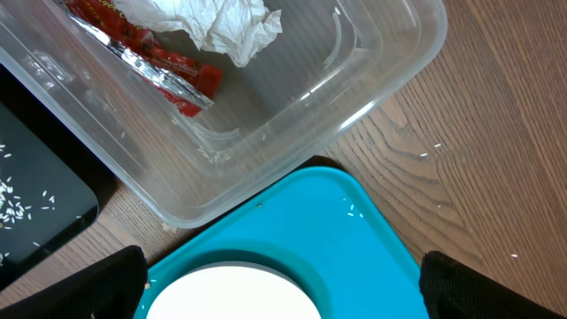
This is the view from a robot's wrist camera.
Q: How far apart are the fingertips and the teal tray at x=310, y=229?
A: 19.8 cm
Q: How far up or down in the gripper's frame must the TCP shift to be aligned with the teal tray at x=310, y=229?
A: down: 11.7 cm
